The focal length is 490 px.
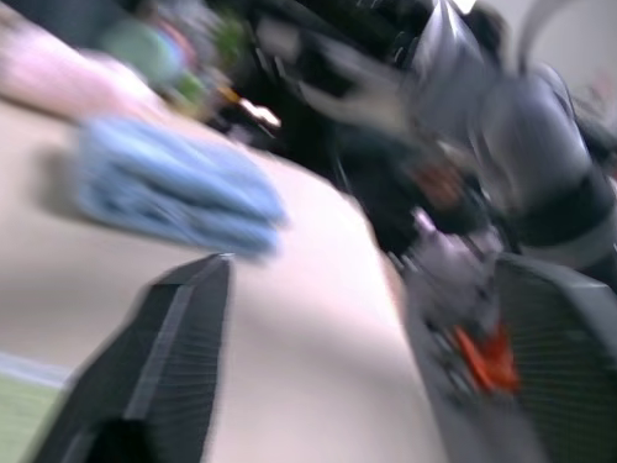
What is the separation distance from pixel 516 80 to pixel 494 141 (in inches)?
1.21

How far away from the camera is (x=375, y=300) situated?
405 millimetres

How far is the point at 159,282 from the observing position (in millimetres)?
84

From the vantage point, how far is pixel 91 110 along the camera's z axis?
47.0 cm

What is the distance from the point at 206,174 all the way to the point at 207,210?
0.092 feet

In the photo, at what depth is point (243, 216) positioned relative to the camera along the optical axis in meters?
0.38

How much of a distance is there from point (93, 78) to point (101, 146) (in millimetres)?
179

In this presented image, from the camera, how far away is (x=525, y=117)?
234 mm

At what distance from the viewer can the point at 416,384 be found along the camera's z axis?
0.31m

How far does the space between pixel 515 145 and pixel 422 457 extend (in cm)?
16.7

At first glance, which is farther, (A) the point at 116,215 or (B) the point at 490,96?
(A) the point at 116,215

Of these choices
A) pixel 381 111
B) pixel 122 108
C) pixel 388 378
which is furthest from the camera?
pixel 122 108

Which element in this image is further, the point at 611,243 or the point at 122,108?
the point at 122,108

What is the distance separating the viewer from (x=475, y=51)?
215 mm

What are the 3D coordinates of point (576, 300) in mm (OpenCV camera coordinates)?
(42, 11, 74)

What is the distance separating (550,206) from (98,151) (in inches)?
11.34

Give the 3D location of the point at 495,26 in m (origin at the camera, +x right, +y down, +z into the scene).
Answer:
(0.090, -0.099, 0.230)

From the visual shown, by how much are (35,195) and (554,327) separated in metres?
0.34

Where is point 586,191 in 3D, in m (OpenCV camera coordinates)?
(0.146, -0.021, 0.250)

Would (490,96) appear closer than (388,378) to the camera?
Yes

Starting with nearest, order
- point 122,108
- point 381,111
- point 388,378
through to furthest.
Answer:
point 381,111
point 388,378
point 122,108

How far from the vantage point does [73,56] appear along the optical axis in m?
0.52

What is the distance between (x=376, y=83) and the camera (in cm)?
20.6
